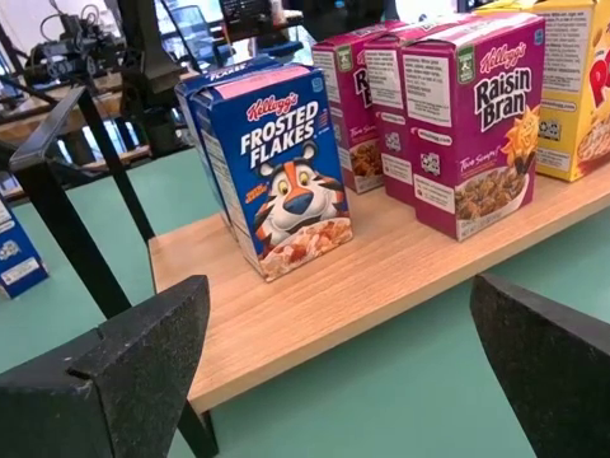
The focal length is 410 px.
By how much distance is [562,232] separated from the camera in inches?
12.28

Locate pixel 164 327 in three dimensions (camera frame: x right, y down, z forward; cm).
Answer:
(-2.7, 1.9, 8.0)

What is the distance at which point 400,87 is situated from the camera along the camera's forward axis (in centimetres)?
25.7

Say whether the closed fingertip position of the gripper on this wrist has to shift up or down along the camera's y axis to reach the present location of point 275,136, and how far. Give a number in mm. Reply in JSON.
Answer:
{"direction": "up", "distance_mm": 72}

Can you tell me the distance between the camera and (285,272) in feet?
0.908

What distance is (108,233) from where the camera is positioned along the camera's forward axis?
18.81 inches

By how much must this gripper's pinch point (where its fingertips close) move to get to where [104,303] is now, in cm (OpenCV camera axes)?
(-9.4, 1.2, 5.9)

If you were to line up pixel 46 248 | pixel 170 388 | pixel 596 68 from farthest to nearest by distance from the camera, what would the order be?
1. pixel 46 248
2. pixel 596 68
3. pixel 170 388

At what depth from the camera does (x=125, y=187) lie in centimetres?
33.3

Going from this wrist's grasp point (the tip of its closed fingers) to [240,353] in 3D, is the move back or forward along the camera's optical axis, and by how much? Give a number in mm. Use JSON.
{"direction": "forward", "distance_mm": 115}

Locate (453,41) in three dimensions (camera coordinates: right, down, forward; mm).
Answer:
(77, -97, 211)

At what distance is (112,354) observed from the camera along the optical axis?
66 millimetres

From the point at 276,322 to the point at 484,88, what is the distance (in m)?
0.174

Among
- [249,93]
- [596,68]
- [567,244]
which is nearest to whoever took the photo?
[249,93]

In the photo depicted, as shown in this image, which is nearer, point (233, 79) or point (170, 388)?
point (170, 388)

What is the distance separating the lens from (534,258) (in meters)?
0.295

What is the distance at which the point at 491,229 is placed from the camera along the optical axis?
0.883ft

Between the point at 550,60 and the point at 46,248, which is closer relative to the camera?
the point at 550,60

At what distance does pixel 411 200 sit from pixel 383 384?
133 mm

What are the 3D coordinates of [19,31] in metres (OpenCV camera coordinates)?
(-1.795, -1.245, 2.608)

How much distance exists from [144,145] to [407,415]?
61.6 centimetres

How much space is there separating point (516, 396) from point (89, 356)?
0.085m

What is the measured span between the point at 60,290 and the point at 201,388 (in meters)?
0.274

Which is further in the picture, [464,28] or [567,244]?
[567,244]

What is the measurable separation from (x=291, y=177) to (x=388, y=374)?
13.3cm

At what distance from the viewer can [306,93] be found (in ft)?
0.780

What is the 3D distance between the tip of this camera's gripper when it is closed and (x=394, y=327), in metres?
0.183
